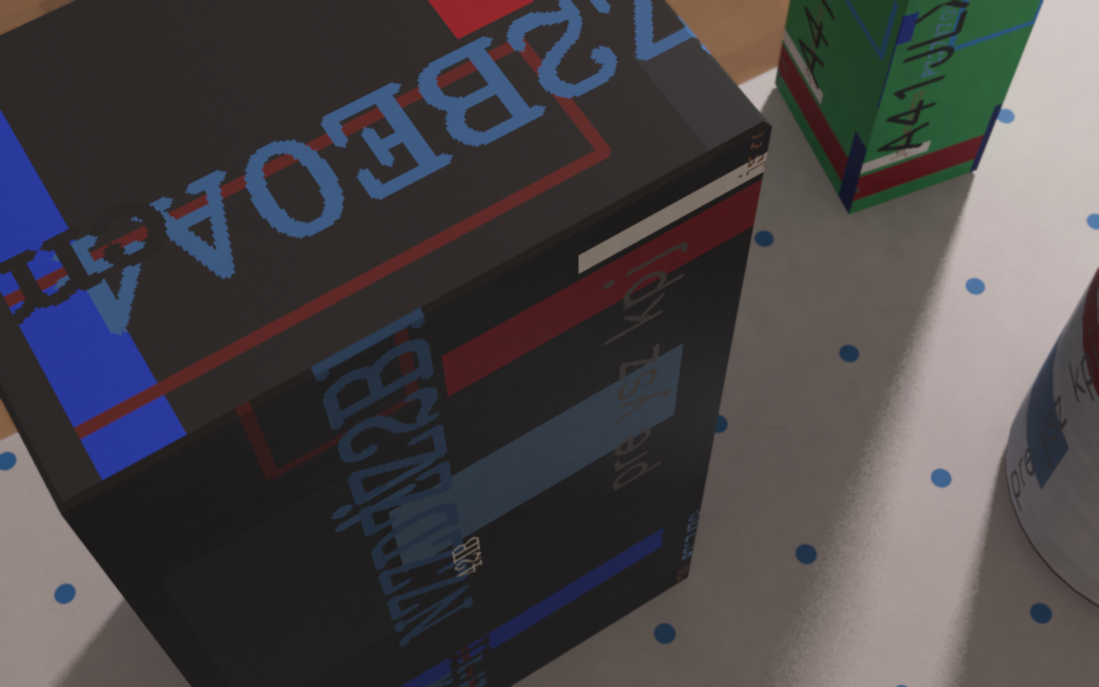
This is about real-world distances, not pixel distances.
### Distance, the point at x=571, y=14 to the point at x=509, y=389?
Around 4.9 centimetres, point to point.

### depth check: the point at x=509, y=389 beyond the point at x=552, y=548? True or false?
False.

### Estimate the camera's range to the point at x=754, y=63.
Approximately 125.6 centimetres.

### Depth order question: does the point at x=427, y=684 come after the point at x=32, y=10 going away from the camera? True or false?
False.

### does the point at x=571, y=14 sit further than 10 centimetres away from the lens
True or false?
True.

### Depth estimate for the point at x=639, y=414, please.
24.5 centimetres.

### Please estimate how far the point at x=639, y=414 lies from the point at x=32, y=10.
It comes to 116.3 centimetres.

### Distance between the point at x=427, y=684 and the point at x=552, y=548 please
4.1 centimetres

